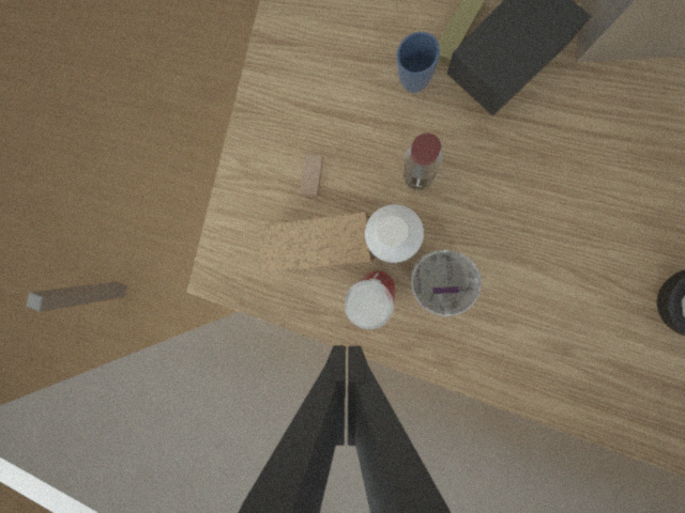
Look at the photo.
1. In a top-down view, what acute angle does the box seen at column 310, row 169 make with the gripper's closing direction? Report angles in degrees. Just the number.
82
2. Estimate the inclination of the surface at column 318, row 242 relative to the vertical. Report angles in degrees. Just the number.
90
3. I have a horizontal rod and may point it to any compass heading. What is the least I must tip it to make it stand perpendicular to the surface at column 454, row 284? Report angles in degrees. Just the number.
89
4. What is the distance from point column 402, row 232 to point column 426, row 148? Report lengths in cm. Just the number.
9
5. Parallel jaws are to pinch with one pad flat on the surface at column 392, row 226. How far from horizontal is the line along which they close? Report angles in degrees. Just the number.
90
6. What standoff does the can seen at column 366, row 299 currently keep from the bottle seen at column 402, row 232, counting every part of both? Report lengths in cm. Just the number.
2
